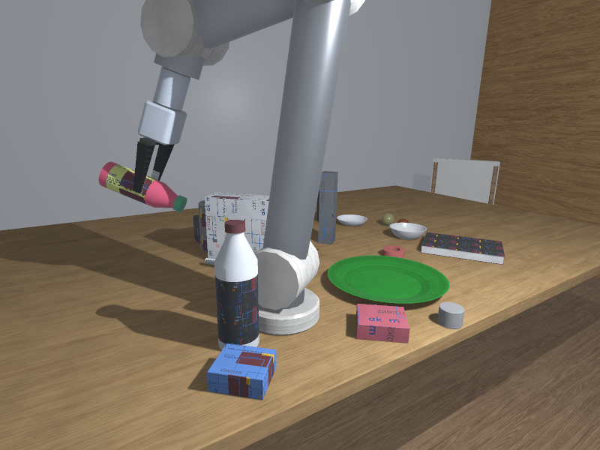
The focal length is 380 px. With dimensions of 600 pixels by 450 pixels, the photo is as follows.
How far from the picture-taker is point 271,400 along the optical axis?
0.484 m

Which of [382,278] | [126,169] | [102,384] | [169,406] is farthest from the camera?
[382,278]

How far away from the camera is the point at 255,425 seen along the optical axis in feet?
1.473

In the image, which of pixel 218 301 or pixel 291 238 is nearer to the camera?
pixel 218 301

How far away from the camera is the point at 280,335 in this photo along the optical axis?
62.9cm

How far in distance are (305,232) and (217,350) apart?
0.230m

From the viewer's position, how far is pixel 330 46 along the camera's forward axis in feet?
1.713

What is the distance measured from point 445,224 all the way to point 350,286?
2.196 ft

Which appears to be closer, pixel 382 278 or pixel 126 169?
pixel 126 169

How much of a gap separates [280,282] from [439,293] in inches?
13.35

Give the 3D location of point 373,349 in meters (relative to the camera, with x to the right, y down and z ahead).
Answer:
(0.116, 0.196, 0.593)

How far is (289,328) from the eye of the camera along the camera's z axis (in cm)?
62.4

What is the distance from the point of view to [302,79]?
53.3 cm

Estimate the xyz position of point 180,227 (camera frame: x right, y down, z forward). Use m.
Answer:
(-0.392, 0.009, 1.240)

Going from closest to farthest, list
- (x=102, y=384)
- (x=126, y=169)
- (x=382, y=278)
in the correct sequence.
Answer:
1. (x=102, y=384)
2. (x=126, y=169)
3. (x=382, y=278)

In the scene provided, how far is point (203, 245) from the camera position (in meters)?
1.009

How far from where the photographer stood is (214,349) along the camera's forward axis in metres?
0.589

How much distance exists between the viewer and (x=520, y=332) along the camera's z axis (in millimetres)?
2051

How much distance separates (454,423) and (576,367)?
79.1 centimetres

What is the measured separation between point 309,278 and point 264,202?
277mm

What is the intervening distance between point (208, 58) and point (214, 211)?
358 mm

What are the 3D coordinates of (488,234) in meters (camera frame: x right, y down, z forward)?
(0.605, 0.030, 1.214)
